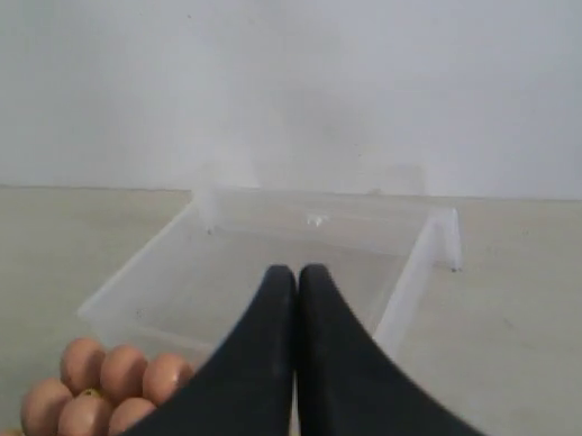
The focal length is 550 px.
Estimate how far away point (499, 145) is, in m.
0.650
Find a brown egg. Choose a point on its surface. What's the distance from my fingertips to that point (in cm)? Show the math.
Where the fingertips would meet: at (300, 303), depth: about 12.0 cm
Brown egg: at (167, 371), depth: about 46.7 cm
Forward = object depth - fingertip depth = 46.7 - 12.0 = 34.7 cm
Right of the fingertips: about -11.2 cm
Down from the fingertips: about 14.8 cm
Distance = sqrt(forward^2 + right^2 + down^2) = sqrt(34.7^2 + (-11.2)^2 + 14.8^2) = 39.4 cm
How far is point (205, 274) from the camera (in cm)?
68.5
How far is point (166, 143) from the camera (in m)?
0.836
